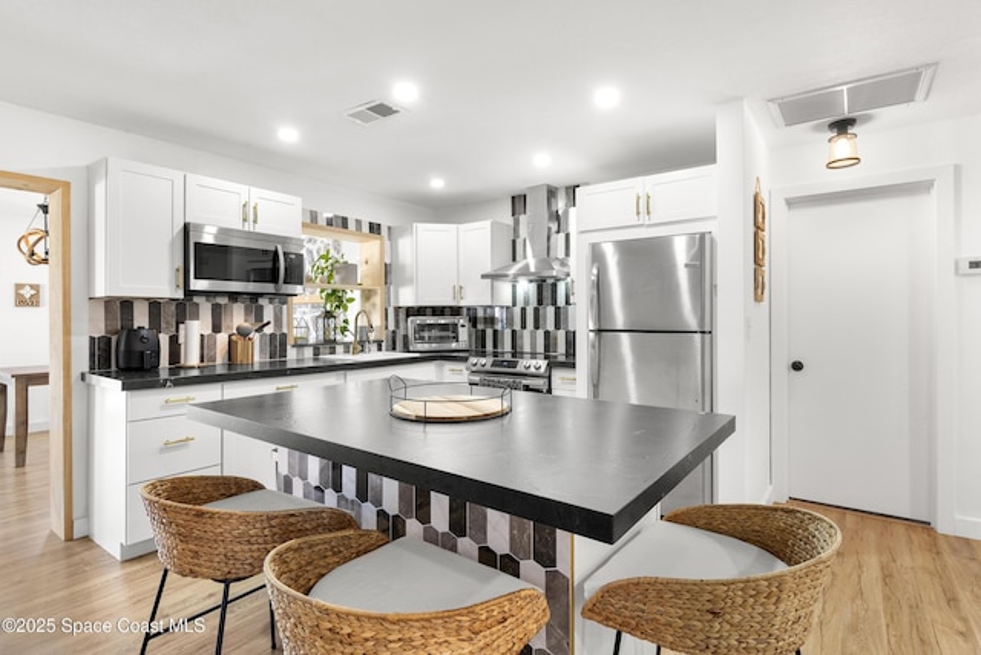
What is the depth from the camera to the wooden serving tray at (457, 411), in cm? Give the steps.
Edges: (390, 409), (510, 409)
Physical size across the view ≈ 37.0 cm
Size in the image = 510 - 390 = 120 px
Focal length ≈ 530 px
Depth = focal length * physical size / size in the image = 530 * 37.0 / 120 = 163.4 cm
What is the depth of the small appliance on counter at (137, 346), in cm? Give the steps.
Edges: (138, 326), (138, 371)
Physical size across the view ≈ 26.9 cm
Size in the image = 371 - 326 = 45 px
Depth = focal length * physical size / size in the image = 530 * 26.9 / 45 = 316.8 cm
